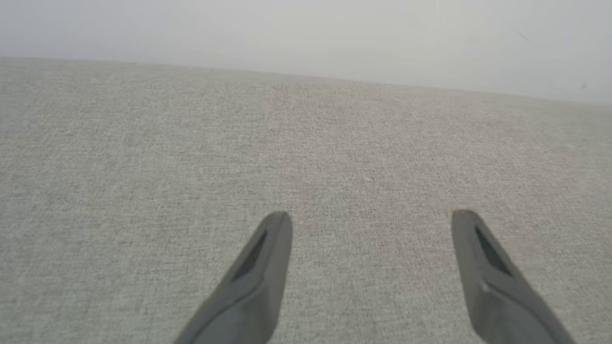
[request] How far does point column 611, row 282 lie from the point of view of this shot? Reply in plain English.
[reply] By my estimate, point column 611, row 282 is 7.4 in from the camera.
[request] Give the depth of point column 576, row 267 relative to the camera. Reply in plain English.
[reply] From the viewpoint of this photo, point column 576, row 267 is 7.6 in away.
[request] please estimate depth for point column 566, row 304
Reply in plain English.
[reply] Point column 566, row 304 appears at a camera distance of 7.0 in.
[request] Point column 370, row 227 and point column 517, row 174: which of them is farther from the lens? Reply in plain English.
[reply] For point column 370, row 227 versus point column 517, row 174, the deeper object is point column 517, row 174.
